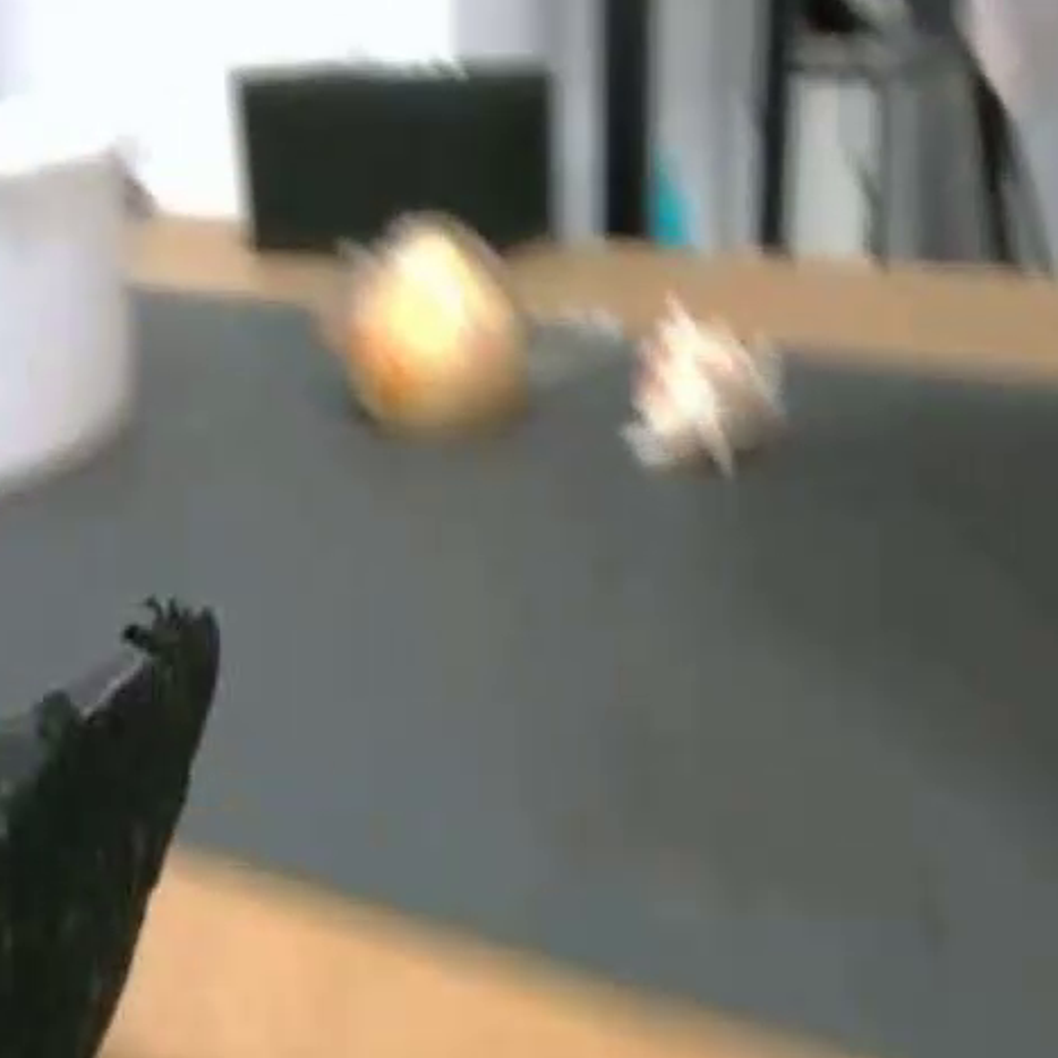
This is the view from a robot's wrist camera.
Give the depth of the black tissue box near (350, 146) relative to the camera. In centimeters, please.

76.7 centimeters.

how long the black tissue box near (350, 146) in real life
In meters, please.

0.221 meters.

